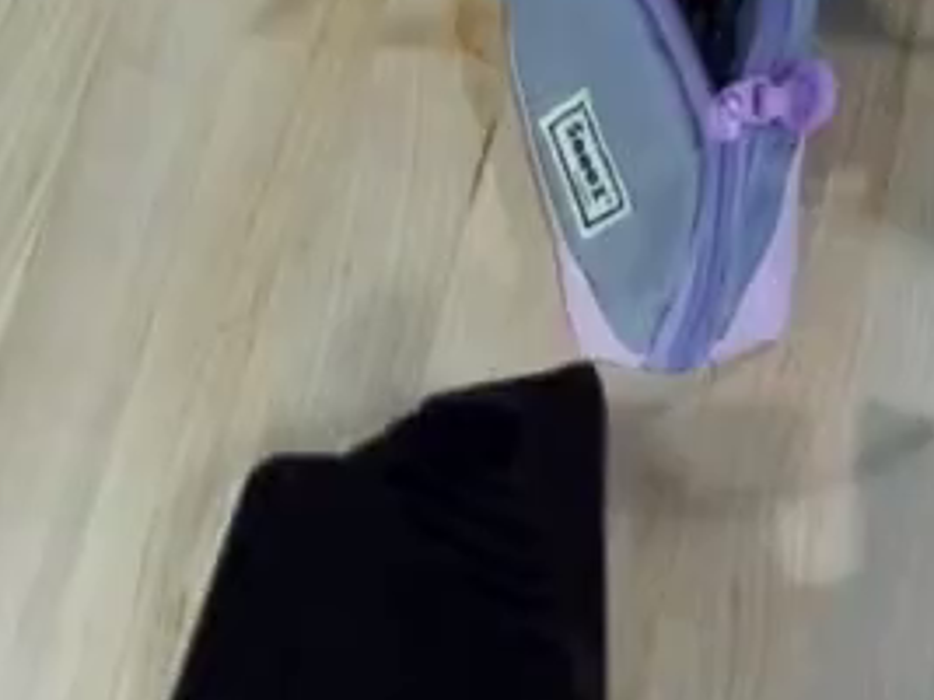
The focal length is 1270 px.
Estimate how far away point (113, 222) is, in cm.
42.7
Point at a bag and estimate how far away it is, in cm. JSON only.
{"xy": [666, 141], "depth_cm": 34.3}
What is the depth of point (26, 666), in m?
0.400
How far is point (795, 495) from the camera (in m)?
0.413
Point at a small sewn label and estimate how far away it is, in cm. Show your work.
Location: (575, 127)
Edges: (562, 106), (609, 227)
Span in pixels = √((609 − 562)² + (227 − 106)²) = 130 px
Physical span ≈ 3.9 cm
Depth = focal length × physical span / span in pixels = 1270 × 3.9 / 130 = 38.1 cm
